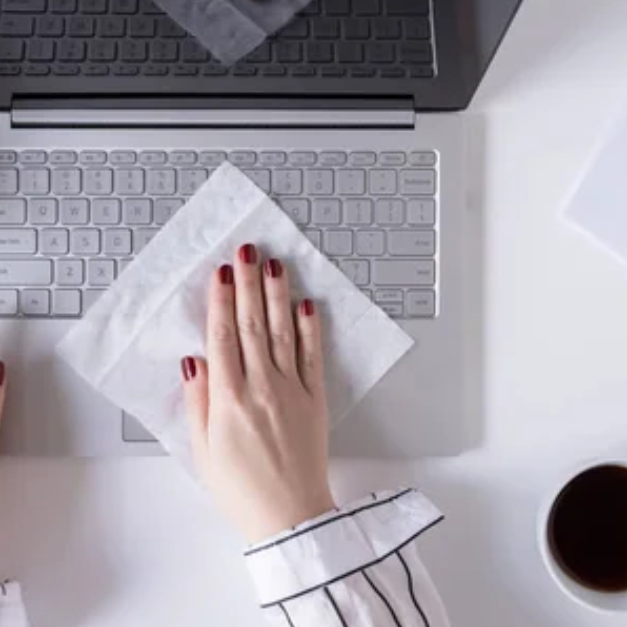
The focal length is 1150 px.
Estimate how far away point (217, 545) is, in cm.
71.6
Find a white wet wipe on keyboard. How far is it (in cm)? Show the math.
Location: (177, 308)
Edges: (68, 333), (358, 291)
Size in pixels = sqrt((358 - 68)^2 + (333 - 291)^2) = 293 px
Real size ≈ 18.0 cm
Depth = focal length * real size / size in pixels = 1150 * 18.0 / 293 = 70.6 cm
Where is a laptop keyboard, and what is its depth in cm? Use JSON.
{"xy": [148, 188], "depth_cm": 70.3}
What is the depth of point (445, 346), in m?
0.705
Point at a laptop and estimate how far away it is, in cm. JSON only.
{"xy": [186, 114], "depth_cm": 69.8}
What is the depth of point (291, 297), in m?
0.706
